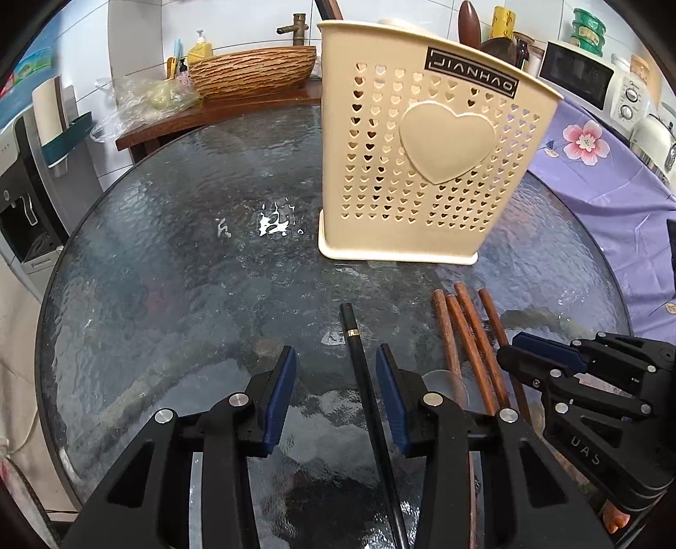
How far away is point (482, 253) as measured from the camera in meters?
0.210

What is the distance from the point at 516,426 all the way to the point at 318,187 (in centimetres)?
25.5

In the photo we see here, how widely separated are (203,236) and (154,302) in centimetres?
7.3

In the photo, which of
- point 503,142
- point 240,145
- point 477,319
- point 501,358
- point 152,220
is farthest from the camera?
point 240,145

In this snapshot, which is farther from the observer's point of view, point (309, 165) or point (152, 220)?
point (309, 165)

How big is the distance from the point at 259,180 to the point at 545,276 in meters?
0.321

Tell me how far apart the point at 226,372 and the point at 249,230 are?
0.400 ft

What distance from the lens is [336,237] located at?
17.9 centimetres

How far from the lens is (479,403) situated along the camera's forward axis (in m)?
0.127

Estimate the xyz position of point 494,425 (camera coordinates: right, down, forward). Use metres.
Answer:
(0.050, 0.045, 0.062)

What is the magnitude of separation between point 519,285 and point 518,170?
11.0cm

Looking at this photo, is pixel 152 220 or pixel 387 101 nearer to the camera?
pixel 387 101

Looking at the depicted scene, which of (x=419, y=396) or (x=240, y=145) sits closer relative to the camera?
(x=419, y=396)

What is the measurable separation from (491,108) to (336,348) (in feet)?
0.533

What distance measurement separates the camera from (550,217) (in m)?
0.278

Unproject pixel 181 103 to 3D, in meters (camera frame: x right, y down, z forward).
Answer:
(-0.425, -0.493, 0.479)

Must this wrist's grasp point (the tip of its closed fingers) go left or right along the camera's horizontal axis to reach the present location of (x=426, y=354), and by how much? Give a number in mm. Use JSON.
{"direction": "right", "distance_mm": 55}

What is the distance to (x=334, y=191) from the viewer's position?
147 mm

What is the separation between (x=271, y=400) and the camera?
0.257ft

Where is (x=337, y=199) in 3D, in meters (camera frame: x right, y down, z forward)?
(0.000, -0.052, 0.152)

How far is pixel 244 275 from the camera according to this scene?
0.588ft

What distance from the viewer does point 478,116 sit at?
99 millimetres

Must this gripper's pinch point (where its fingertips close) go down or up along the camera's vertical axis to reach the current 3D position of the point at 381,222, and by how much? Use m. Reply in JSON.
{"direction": "up", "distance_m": 0.075}

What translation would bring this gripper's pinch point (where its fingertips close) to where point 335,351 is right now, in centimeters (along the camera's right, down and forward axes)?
(-0.1, 0.4, 1.8)

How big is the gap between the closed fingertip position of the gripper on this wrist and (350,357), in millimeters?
20

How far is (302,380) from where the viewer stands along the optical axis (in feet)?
0.448

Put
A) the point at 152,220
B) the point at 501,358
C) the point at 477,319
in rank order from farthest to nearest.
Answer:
the point at 152,220, the point at 477,319, the point at 501,358
